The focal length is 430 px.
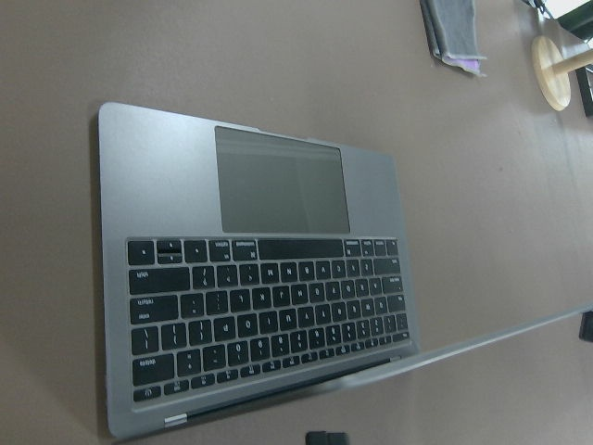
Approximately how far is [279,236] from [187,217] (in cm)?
8.1

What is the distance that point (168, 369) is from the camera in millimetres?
283

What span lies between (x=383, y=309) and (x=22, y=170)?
1.043 feet

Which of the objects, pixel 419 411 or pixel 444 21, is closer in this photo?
pixel 419 411

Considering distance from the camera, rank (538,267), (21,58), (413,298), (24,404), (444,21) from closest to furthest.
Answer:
(24,404) < (21,58) < (413,298) < (444,21) < (538,267)

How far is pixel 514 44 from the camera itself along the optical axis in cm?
76.0

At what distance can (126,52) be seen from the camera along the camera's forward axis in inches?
12.20

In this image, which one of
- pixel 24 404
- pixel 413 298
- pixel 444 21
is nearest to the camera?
pixel 24 404

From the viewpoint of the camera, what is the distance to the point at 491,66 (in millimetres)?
686

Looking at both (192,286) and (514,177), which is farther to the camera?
(514,177)

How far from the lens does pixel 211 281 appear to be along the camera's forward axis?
0.312 metres

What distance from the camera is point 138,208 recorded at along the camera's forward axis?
0.290 meters

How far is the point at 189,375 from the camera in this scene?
11.44 inches

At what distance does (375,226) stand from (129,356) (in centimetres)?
26.0

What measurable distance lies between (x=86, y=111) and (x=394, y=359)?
0.339 metres

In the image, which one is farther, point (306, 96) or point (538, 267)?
point (538, 267)

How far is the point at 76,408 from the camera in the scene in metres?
0.253

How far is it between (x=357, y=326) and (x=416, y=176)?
0.206m

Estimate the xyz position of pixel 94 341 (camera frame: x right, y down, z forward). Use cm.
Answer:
(-12.4, 7.2, 26.5)

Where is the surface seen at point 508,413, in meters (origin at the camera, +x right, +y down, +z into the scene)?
(0.268, 0.240, 0.543)

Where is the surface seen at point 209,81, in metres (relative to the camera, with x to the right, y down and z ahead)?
(-0.070, -0.117, 0.350)

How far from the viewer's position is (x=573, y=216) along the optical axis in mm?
794

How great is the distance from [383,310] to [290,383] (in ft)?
0.414
